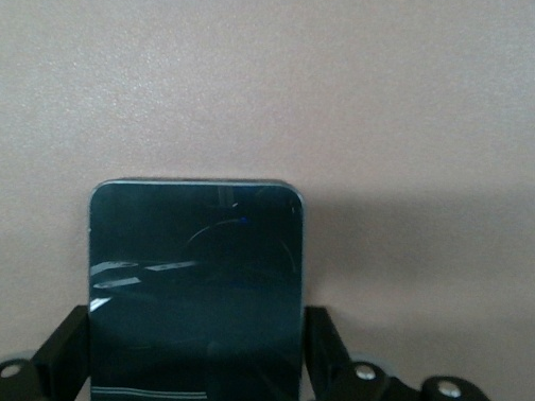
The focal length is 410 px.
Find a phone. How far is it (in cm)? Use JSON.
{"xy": [194, 279], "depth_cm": 14.0}
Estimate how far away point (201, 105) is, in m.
0.152
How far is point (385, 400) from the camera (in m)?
0.100
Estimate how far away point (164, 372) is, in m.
0.141
